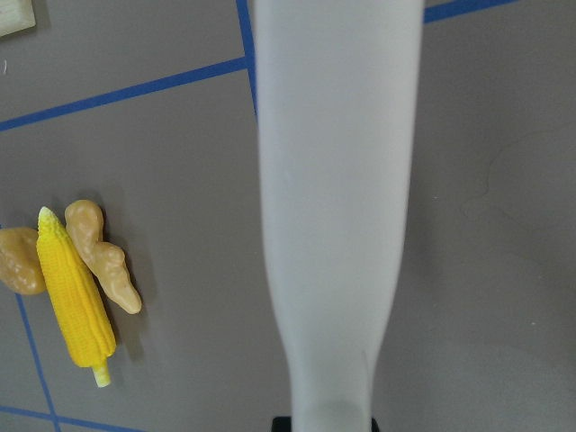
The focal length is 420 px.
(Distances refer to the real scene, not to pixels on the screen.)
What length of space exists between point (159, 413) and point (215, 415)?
3.20 inches

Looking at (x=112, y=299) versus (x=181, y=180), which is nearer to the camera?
(x=181, y=180)

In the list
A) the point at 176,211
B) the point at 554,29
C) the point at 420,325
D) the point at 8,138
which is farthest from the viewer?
the point at 8,138

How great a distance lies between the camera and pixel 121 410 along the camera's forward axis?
52.3cm

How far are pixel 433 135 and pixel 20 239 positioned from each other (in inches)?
17.83

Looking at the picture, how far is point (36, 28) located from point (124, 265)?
26.3 cm

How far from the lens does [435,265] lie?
33.3 cm

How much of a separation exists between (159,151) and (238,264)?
0.135 m

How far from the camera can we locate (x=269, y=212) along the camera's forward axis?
0.156 meters

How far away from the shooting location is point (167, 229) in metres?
0.427

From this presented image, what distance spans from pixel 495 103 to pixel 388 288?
0.201 metres

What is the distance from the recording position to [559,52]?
27.0 centimetres

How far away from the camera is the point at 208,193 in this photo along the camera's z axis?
39.8 cm

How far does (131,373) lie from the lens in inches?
19.65

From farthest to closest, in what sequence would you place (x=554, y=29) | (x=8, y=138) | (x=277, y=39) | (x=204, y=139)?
(x=8, y=138) → (x=204, y=139) → (x=554, y=29) → (x=277, y=39)

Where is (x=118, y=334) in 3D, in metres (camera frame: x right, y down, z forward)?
(-0.202, 0.141, 0.492)

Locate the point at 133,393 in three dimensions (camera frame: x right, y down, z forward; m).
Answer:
(-0.189, 0.218, 0.506)

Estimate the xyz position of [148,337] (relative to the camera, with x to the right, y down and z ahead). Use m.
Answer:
(-0.159, 0.139, 0.473)

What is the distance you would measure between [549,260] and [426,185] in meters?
0.102

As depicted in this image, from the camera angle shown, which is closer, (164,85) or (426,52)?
(426,52)

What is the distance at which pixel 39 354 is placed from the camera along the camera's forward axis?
0.560 meters

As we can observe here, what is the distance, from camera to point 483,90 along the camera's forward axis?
0.956ft

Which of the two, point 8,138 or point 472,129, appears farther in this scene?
point 8,138
